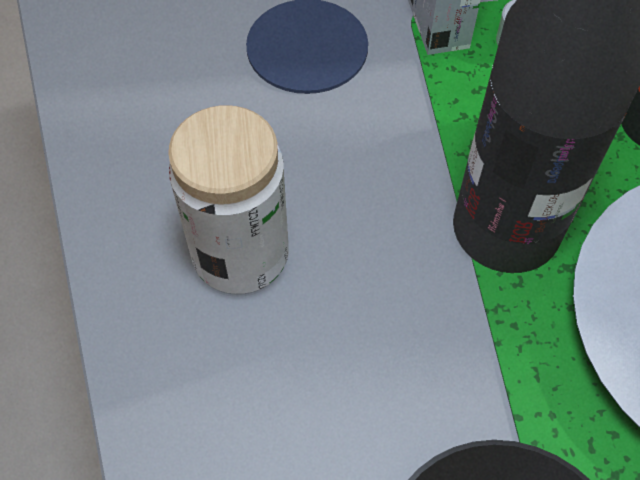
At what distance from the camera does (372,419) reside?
519 mm

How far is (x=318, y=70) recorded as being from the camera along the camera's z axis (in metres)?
0.656

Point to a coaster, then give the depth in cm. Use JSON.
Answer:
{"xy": [307, 46], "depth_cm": 66.8}

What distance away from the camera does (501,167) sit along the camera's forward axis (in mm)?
480

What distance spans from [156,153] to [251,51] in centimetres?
11.8

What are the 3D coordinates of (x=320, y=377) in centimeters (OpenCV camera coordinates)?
(0.0, 8.7, 53.3)

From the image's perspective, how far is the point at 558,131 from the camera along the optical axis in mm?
433

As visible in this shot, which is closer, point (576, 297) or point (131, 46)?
point (576, 297)

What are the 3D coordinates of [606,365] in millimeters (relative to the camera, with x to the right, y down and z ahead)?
(175, 77, 513)

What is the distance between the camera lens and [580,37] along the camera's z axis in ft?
1.282

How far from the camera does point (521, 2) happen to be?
41.8 centimetres

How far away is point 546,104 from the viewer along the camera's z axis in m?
0.420

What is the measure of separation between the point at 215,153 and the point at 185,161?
0.68 inches

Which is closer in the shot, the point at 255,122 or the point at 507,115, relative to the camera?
the point at 507,115

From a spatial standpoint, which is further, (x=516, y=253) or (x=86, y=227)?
(x=86, y=227)

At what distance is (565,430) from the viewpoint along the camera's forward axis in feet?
1.682

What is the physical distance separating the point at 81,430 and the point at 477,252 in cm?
91.5

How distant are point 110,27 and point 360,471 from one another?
16.16 inches
